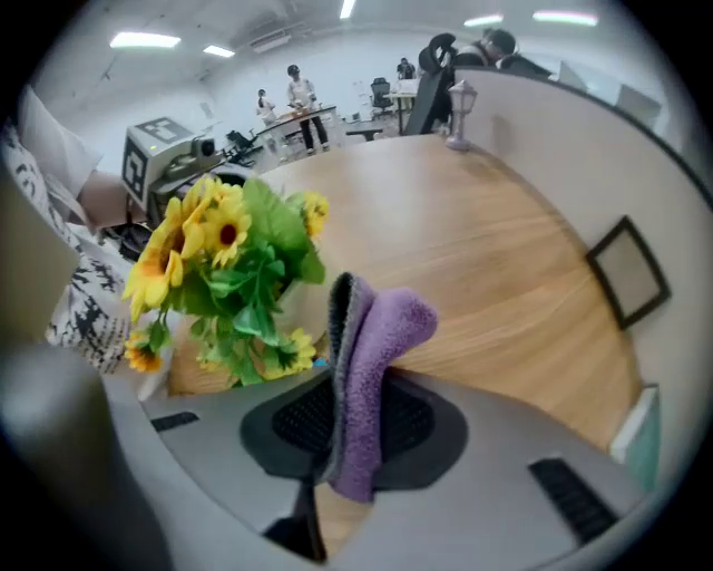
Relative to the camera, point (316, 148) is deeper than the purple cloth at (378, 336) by 261.7 cm.
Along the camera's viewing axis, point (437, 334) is 15.7 cm out.
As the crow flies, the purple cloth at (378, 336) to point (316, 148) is 377.5 cm.
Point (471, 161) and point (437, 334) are 44.8 cm apart.
